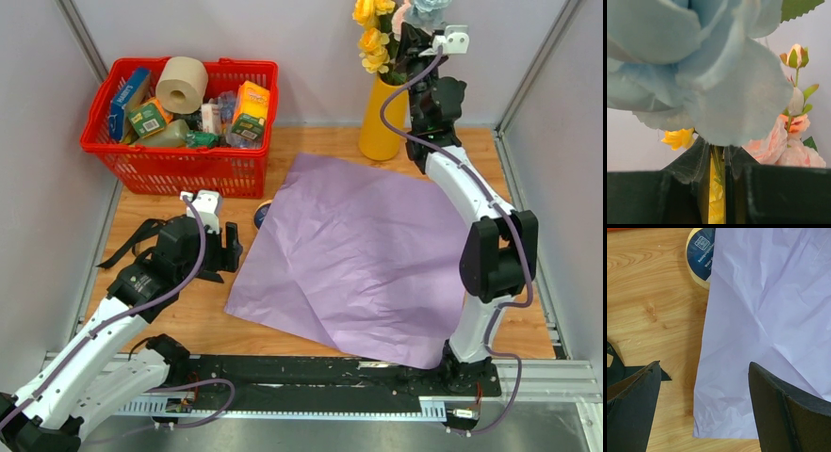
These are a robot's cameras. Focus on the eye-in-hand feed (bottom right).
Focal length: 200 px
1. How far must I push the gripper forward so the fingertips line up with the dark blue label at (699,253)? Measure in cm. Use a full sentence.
The approach depth from the fingertips to the dark blue label at (699,253) is about 21.4 cm.
